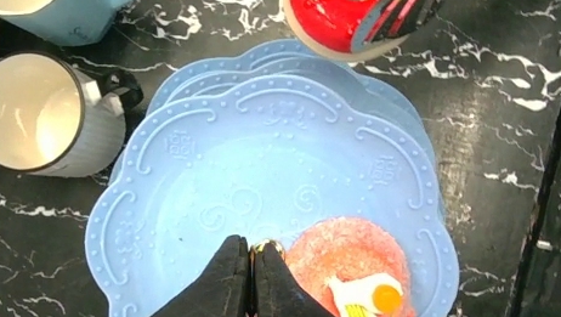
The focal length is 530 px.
[request] What depth does the camera see the spot at pixel (305, 312) at? Roughly is fine.
[reply] around 9 cm
[request] What depth does the camera see the spot at pixel (530, 187) at? Roughly is fine.
[reply] around 43 cm
[request] What depth does the camera see the spot at pixel (383, 260) at? Roughly is fine.
[reply] around 21 cm
